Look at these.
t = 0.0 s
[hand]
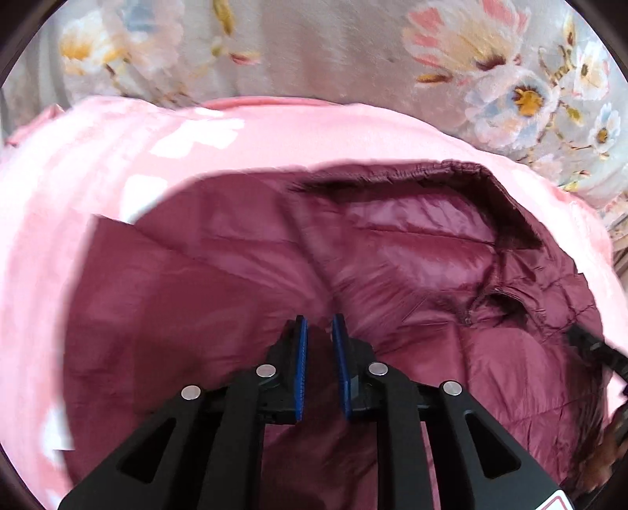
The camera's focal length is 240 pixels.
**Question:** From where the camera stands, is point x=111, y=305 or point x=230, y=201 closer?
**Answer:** Point x=111, y=305.

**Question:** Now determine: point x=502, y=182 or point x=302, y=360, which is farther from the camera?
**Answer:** Point x=502, y=182.

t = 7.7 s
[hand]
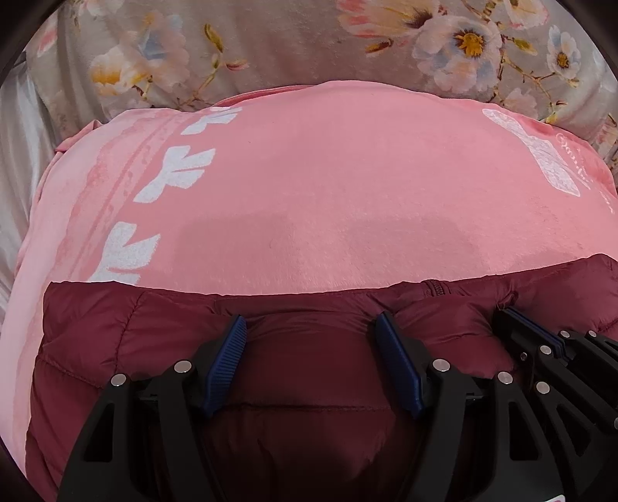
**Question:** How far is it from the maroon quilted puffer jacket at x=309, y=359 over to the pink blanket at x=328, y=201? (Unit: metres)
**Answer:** 0.135 m.

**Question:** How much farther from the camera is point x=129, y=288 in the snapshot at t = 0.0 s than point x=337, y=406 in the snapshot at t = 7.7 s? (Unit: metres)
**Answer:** 0.025 m.

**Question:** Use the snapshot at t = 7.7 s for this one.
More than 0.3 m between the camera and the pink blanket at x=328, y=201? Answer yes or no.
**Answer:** No.

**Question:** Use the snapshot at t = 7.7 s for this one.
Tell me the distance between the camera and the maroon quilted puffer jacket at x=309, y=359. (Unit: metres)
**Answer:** 0.099 m.

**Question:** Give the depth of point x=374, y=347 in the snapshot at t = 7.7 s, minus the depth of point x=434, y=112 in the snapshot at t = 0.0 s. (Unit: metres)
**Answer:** -0.191 m.

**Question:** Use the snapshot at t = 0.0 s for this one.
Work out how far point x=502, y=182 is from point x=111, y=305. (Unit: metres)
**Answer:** 0.473 m.

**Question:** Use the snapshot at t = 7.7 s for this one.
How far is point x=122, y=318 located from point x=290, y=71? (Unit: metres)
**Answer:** 0.452 m.

